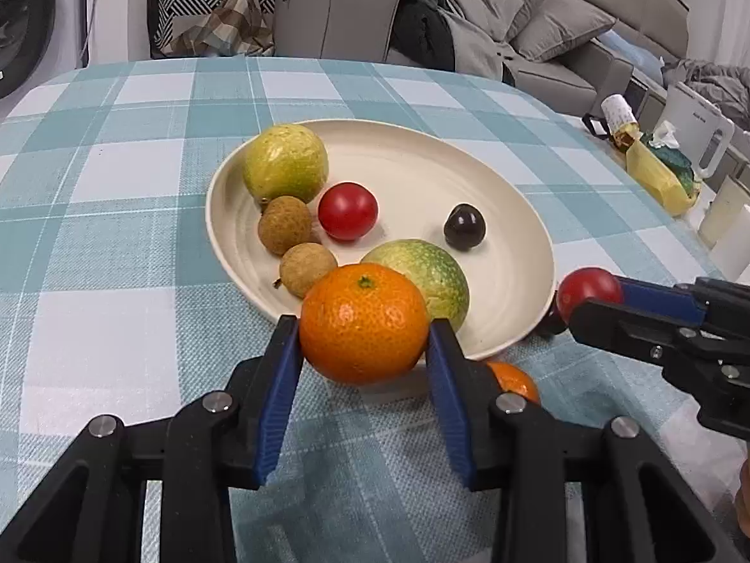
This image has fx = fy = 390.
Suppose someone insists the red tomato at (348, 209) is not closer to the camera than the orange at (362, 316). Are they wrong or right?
right

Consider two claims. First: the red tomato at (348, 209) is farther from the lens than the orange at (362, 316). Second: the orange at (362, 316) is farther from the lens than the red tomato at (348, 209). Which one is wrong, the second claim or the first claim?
the second claim

